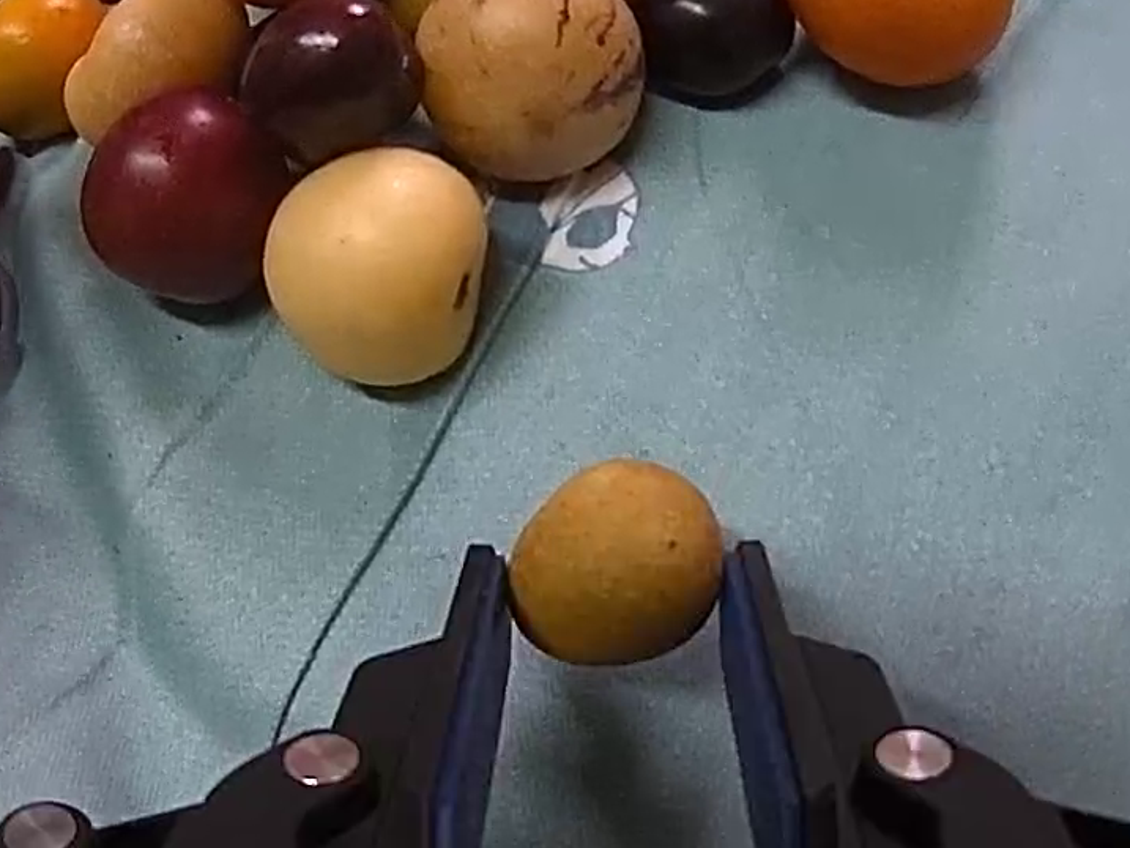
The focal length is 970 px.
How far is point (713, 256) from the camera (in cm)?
17.1
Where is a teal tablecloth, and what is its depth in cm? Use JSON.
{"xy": [1108, 327], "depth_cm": 15.6}
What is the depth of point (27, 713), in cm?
14.2
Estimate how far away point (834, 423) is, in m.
0.154
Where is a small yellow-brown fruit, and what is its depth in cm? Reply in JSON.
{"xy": [615, 587], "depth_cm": 10.7}
